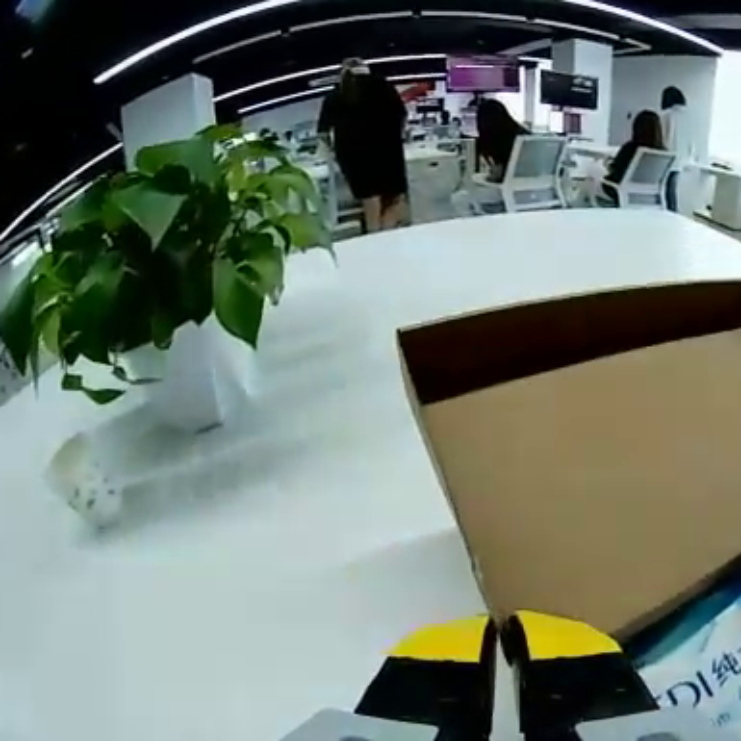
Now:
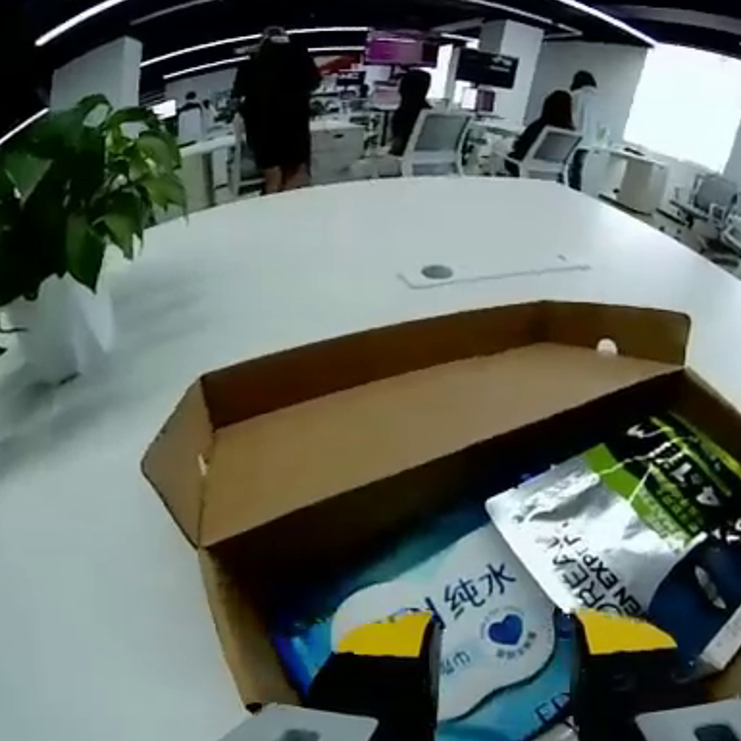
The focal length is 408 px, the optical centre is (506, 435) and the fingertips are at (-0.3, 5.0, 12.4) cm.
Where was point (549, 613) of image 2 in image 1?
out of view
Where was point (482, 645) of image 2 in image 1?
[739, 705]
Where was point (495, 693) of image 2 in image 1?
out of view
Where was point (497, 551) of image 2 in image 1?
out of view
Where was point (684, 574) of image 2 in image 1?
out of view
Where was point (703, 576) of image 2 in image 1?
out of view
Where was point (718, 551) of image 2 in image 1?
out of view
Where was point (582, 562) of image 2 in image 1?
out of view
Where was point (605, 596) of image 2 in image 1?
out of view
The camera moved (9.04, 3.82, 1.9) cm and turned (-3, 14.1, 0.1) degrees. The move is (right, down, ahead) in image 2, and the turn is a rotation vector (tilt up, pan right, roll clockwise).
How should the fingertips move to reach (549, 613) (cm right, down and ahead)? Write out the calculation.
In image 1: out of view, so can't triangulate
Depth by eye: about 17.5 cm
Right of the camera: about 2.0 cm
Down from the camera: about 8.2 cm
Offset = (right, down, depth) - fingertips = (2.0, 8.2, 17.5) - (-0.3, 5.0, 12.4) = (2.3, 3.2, 5.1) cm
Between the fingers? no
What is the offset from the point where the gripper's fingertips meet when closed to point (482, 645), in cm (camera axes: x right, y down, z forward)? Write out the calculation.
In image 1: (739, 705)
Lens distortion: too large to triangulate
Depth by eye: about 16.4 cm
Right of the camera: about -1.1 cm
Down from the camera: about 9.3 cm
Offset = (right, down, depth) - fingertips = (-1.1, 9.3, 16.4) - (-0.3, 5.0, 12.4) = (-0.8, 4.3, 4.0) cm
Between the fingers? no
